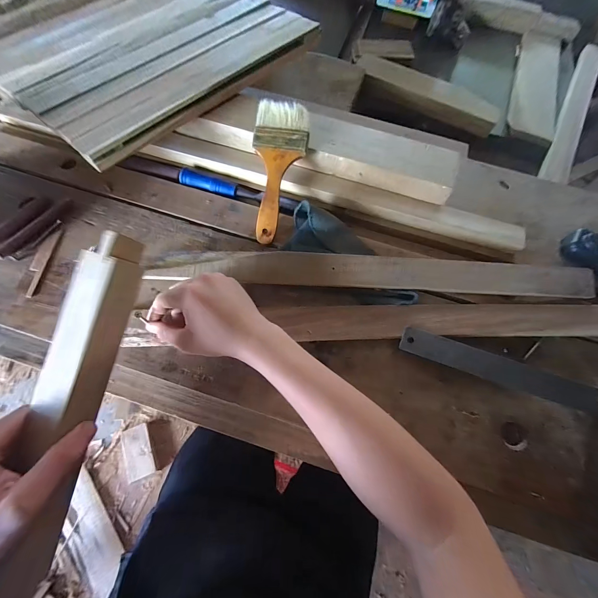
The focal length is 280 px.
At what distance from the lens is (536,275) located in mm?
367

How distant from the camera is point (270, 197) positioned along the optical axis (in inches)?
15.04

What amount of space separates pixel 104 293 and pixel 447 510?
326 millimetres

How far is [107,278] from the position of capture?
0.23m

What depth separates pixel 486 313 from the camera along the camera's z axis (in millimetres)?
362

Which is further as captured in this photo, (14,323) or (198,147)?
(198,147)

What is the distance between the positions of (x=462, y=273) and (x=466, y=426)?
0.594 ft

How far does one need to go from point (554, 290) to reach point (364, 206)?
273 mm

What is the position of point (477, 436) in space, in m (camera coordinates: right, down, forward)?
(0.193, 0.149, 0.308)

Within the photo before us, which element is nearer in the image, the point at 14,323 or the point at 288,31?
the point at 14,323

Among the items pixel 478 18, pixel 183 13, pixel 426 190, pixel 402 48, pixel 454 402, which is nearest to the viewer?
pixel 454 402

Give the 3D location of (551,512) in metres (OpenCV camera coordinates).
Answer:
(0.252, 0.213, 0.284)

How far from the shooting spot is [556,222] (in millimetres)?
429

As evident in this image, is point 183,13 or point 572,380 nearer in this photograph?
point 572,380

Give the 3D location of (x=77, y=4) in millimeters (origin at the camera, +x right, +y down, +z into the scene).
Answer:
(-397, -527, 509)

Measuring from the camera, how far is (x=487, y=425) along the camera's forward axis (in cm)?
31.1

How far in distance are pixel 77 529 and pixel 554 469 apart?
1.30m

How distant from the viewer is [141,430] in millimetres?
1026

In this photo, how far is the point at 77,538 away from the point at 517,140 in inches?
65.31

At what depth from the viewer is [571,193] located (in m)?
0.45

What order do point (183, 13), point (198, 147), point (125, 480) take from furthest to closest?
point (125, 480), point (183, 13), point (198, 147)

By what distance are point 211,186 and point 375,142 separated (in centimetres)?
24.4

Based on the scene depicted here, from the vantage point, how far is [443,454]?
0.30 m
